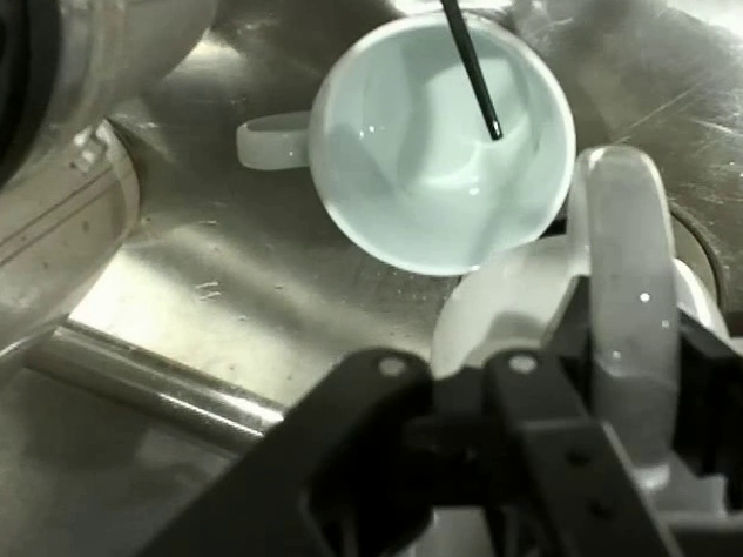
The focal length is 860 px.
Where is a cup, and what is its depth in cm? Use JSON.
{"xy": [439, 195], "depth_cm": 33.5}
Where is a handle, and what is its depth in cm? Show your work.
Position in the image: (268, 136)
Edges: (236, 141), (306, 141)
Size in the image = 306 - 236 = 70 px
Real size: about 2.5 cm
Distance from the camera = focal length * real size / size in the image = 860 * 2.5 / 70 = 30.7 cm
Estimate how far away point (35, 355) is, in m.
0.380
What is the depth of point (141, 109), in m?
0.356
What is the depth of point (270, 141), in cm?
29.4
